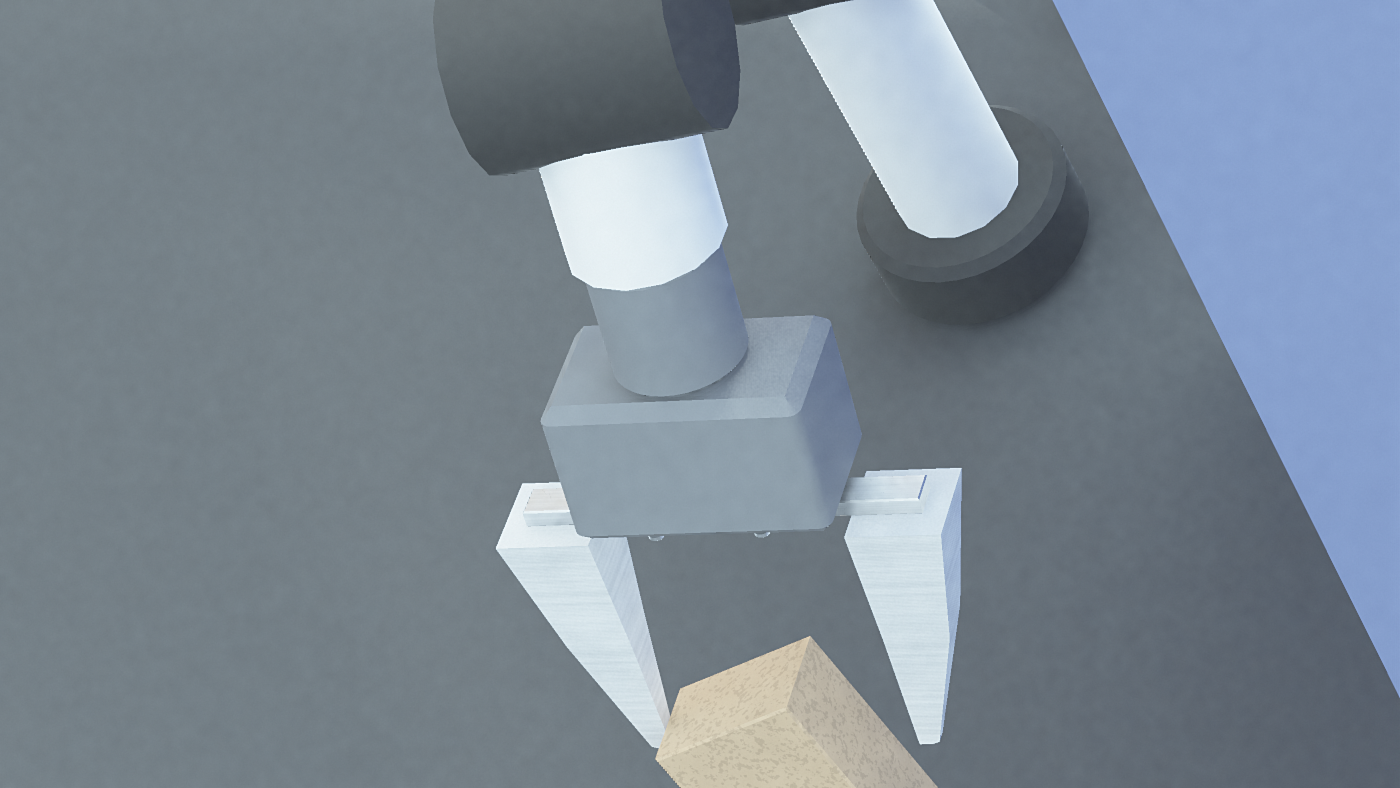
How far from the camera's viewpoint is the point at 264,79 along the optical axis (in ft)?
7.068

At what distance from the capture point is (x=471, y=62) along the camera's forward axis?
1.448 metres

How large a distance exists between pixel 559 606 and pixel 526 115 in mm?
207

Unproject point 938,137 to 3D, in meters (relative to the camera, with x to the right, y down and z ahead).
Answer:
(0.087, -0.094, 1.869)

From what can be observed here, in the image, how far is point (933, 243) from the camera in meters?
1.913

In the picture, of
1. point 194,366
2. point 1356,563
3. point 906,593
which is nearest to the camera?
point 1356,563

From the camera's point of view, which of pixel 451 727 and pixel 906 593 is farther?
pixel 451 727

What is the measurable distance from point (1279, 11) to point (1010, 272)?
26.83 inches

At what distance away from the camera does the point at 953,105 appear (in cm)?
186.6

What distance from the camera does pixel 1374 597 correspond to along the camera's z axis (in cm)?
139.8

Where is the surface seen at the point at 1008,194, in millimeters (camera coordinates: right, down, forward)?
(115, -74, 1910)

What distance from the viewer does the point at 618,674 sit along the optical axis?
1616 mm

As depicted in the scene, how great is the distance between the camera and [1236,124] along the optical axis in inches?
49.23

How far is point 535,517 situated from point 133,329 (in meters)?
0.547

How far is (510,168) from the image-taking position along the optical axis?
4.824 ft

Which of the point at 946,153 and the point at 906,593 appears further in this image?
the point at 946,153

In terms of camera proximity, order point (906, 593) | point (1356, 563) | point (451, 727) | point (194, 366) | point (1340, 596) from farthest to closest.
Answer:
point (194, 366) > point (451, 727) > point (1340, 596) > point (906, 593) > point (1356, 563)

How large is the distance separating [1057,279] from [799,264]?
113mm

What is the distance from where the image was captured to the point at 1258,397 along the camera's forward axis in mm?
1327

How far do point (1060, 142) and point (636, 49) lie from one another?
514 mm

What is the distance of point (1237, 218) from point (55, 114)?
100.6cm

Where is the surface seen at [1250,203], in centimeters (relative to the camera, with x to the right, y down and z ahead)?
(13.7, -4.7, 127.2)

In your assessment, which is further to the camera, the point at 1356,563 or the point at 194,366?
the point at 194,366
